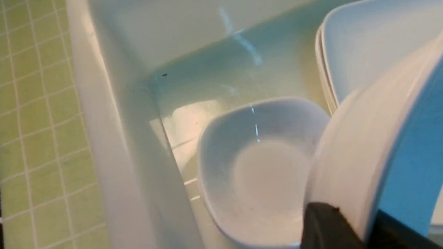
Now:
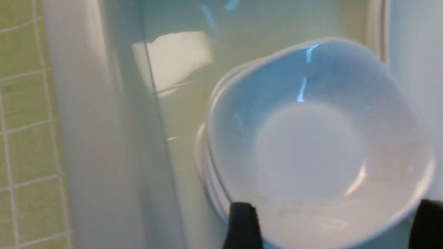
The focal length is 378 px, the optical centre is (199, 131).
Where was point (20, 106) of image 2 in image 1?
[74, 175]
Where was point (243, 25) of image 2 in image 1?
[228, 92]
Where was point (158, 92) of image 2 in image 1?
[172, 150]
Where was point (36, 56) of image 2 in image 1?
[83, 138]
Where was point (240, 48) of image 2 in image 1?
[228, 109]
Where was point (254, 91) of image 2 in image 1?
[229, 138]
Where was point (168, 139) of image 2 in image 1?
[185, 183]
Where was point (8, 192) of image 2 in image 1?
[70, 241]
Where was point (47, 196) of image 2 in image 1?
[98, 239]
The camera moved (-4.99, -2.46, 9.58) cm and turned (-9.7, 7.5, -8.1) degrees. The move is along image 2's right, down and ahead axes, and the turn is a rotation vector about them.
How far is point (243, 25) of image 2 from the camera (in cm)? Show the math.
In image 1: (228, 92)
Lens distortion: small
Corrected for the turn = (228, 92) rotated by (9.7, -7.5, 8.1) degrees = (189, 27)
Shift in x = 189 - 243 = -54 px
Pixels from centre = 189 - 199 = -10 px
Depth = (focal length * move right - pixels from centre * move ahead) / shift = (378 * (-4.99) - (-10) * 9.58) / (-54) = (-1886.22 - (-95.8)) / (-54) = -1790.42 / (-54) = 33.2 cm
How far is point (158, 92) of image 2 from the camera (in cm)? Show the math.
In image 1: (172, 150)
Lens distortion: small
Corrected for the turn = (172, 150) rotated by (9.7, -7.5, 8.1) degrees = (123, 78)
Shift in x = 123 - 158 = -35 px
Pixels from centre = 123 - 199 = -76 px
Depth = (focal length * move right - pixels from centre * move ahead) / shift = (378 * (-4.99) - (-76) * 9.58) / (-35) = (-1886.22 - (-728.08)) / (-35) = -1158.14 / (-35) = 33.1 cm
